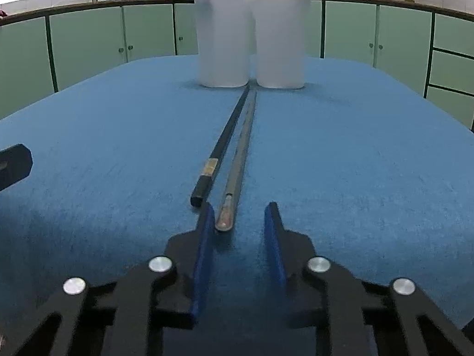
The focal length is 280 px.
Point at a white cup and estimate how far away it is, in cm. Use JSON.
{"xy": [223, 19], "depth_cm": 32.5}
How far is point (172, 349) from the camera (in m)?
0.075
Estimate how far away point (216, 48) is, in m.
0.343
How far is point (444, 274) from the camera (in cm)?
8.9
